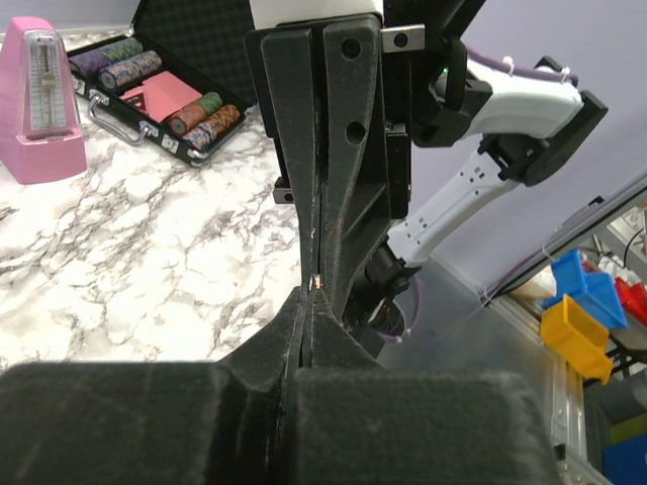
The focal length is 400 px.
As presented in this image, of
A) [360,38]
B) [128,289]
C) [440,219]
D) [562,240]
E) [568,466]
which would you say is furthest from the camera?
[562,240]

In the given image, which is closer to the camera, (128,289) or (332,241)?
(332,241)

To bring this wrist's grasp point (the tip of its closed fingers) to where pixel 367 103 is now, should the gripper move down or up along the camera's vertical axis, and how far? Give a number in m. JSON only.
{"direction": "up", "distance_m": 0.078}

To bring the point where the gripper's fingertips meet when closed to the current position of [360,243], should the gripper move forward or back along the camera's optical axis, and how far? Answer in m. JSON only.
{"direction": "forward", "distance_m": 0.050}

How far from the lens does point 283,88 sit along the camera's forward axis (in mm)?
170

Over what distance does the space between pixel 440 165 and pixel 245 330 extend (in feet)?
1.80

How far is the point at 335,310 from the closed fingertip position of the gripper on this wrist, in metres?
0.02

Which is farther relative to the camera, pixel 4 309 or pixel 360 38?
pixel 4 309

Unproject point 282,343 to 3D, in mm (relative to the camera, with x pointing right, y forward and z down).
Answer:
(-10, 92, 22)

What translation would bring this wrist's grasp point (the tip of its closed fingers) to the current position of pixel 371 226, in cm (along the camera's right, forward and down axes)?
(3.0, 6.1, -3.0)

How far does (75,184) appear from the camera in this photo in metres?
0.58

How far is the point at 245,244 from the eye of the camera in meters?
0.67

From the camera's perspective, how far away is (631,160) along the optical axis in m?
0.69

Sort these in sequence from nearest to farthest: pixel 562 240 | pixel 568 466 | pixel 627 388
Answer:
1. pixel 568 466
2. pixel 562 240
3. pixel 627 388

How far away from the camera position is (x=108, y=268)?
529 mm

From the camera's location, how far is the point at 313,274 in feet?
0.53

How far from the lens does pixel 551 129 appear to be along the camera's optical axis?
42.9cm

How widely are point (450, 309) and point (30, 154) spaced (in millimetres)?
772

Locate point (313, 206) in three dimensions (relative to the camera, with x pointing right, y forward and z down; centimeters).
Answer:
(-0.5, 16.8, -1.7)

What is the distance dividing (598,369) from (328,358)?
106.1 centimetres

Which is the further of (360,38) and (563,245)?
(563,245)

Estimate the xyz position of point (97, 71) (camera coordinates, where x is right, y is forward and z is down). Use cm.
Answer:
(-40.9, 70.0, -31.5)

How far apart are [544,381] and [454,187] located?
555mm

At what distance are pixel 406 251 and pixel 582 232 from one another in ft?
1.34

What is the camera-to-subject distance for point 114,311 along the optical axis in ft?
1.64

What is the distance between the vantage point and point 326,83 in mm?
171

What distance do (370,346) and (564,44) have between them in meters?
0.60
